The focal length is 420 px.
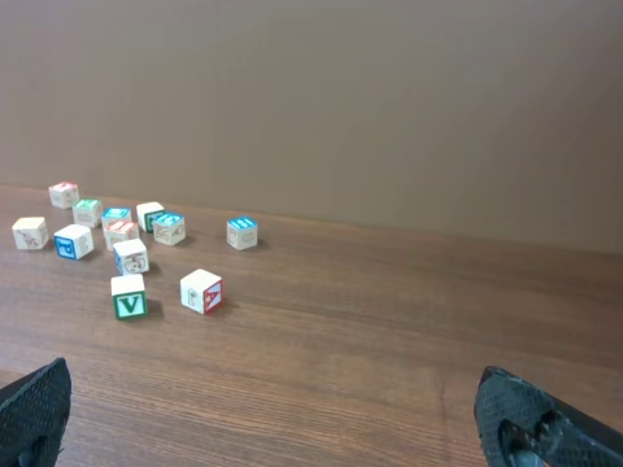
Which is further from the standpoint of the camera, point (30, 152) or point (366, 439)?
point (30, 152)

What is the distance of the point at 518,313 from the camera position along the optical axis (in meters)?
0.45

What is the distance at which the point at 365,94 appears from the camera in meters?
0.54

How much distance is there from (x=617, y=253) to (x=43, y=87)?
2.748ft

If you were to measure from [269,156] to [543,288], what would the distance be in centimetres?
37.6

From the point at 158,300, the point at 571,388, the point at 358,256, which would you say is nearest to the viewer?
the point at 571,388

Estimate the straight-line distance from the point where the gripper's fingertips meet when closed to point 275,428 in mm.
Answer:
225

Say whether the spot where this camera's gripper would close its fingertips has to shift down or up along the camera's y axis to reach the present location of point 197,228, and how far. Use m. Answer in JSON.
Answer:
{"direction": "up", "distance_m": 0.041}

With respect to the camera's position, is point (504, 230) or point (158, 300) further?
point (504, 230)

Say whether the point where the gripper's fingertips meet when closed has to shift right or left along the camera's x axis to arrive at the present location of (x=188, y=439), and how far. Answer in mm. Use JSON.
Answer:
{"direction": "left", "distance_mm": 75}

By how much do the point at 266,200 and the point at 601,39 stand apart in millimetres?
440

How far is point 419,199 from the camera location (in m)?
0.59

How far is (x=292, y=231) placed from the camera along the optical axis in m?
0.58

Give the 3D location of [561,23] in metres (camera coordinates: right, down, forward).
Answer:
(0.275, -0.232, 0.487)

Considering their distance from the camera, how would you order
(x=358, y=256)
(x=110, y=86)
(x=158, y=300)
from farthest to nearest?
(x=110, y=86)
(x=358, y=256)
(x=158, y=300)

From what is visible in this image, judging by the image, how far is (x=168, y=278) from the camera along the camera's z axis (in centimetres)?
45.0

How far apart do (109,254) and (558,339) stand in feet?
1.58

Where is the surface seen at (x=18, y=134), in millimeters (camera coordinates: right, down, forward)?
(-462, -157, 622)

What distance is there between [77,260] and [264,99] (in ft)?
1.02

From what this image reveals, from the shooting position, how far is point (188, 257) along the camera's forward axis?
49.4 cm

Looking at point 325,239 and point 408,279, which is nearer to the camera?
point 408,279

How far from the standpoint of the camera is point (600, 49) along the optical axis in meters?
0.49

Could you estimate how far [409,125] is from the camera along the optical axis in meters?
0.55

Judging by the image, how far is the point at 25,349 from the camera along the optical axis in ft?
1.10

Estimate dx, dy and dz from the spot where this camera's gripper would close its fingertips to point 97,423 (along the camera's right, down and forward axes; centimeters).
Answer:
(-14.0, 9.9, 18.6)

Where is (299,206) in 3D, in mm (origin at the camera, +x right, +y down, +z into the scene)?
(-19, -39, 621)

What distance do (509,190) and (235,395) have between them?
44.5 cm
